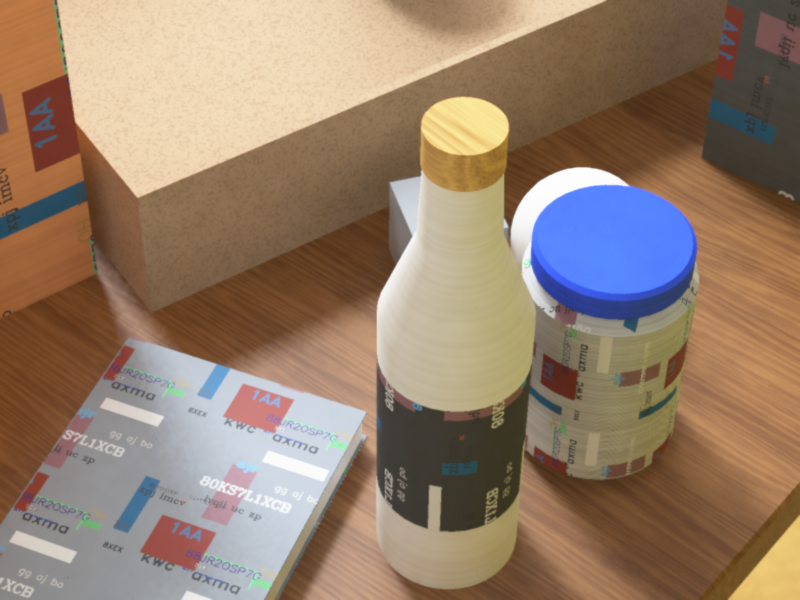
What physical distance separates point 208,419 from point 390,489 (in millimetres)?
108

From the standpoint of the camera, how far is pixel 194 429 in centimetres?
84.2

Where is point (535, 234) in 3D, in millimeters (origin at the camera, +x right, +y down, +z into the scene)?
(55, -27, 785)

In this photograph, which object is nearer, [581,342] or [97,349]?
[581,342]

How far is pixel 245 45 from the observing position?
104.7 centimetres

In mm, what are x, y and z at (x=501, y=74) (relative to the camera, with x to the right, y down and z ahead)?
(50, -111, 951)

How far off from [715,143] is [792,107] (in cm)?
5.6

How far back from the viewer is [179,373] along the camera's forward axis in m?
0.86

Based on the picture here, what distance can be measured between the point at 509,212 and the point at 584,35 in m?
0.10

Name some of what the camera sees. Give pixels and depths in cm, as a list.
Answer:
- jar [608, 328]: 77.3 cm

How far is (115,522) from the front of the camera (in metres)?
0.81

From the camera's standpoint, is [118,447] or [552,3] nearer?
[118,447]

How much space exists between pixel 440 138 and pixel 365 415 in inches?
8.80

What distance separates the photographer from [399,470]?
76.2cm

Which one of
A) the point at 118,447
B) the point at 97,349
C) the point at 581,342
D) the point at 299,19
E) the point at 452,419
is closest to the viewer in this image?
the point at 452,419

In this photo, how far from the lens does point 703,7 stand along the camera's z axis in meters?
1.01

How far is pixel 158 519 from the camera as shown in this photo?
808 millimetres

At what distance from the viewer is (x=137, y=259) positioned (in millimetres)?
898
